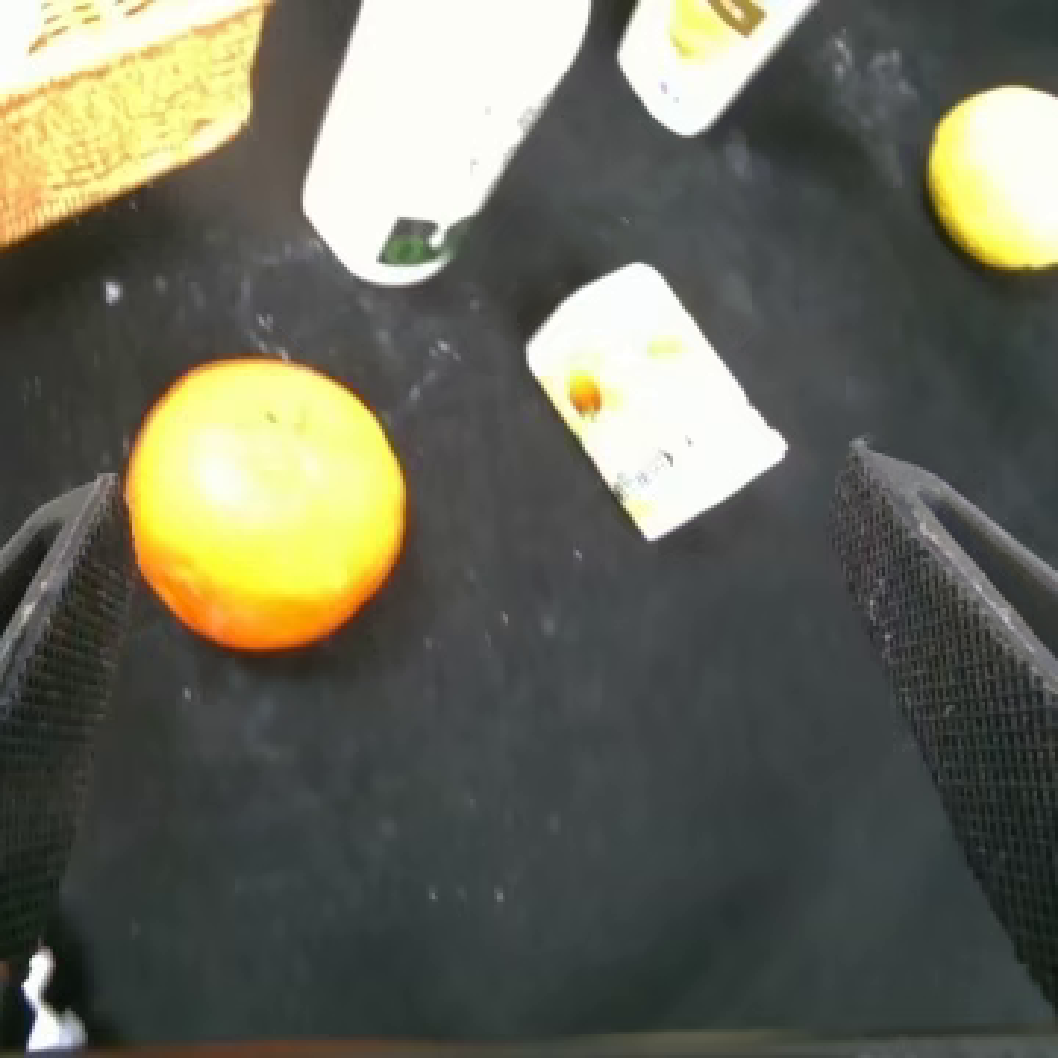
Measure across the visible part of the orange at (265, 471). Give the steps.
Real span: about 7.3 cm
Opposite edges: (265, 360), (265, 648)
Span in the image = 648 - 360 = 288 px
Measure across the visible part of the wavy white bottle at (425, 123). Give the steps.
Real span: about 5.8 cm
Opposite edges: (333, 92), (512, 152)
Span in the image = sqrt((512 - 333)^2 + (152 - 92)^2) = 189 px
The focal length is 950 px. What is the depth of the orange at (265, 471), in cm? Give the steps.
Distance from the camera = focal length * real span / span in the image = 950 * 7.3 / 288 = 24.1 cm
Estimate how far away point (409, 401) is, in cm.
32.2
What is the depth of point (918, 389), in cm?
39.9
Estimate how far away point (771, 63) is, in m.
0.444
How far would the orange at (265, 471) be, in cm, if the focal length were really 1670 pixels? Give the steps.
Distance from the camera = focal length * real span / span in the image = 1670 * 7.3 / 288 = 42.3 cm
